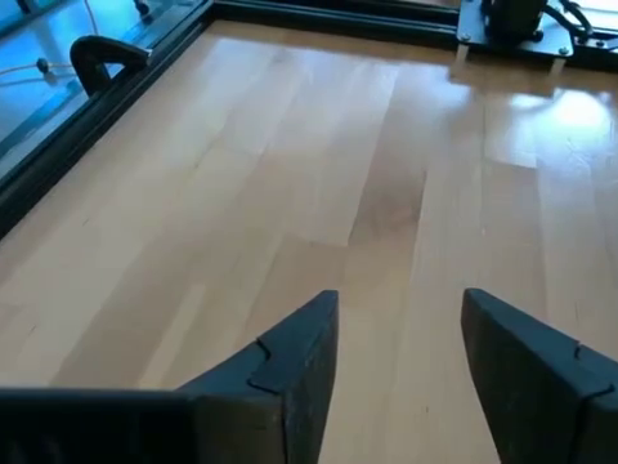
Looking at point <37, 404> and point <616, 312>, the one further back is point <616, 312>.
The estimated depth of point <583, 98> from the camera is 0.413 m.
A straight line from point <37, 404> to point <616, 312> would be 0.319 m long.
